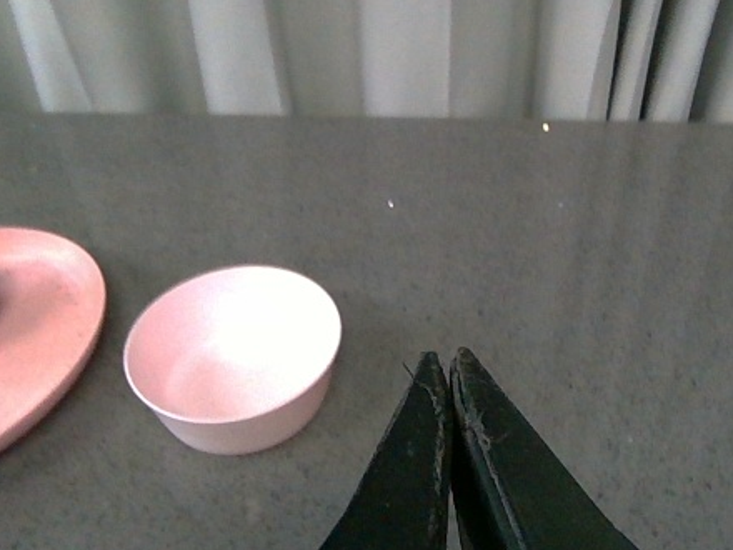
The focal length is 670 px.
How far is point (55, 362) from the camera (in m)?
0.417
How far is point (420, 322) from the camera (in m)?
0.452
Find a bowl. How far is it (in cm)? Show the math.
Position in the image: (232, 352)
Opposite edges: (166, 426), (312, 280)
Apparent size = sqrt((312 - 166)^2 + (426 - 280)^2) = 206 px
Physical size: about 12.2 cm
Depth = focal length * physical size / apparent size = 670 * 12.2 / 206 = 39.7 cm
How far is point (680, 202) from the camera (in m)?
0.580
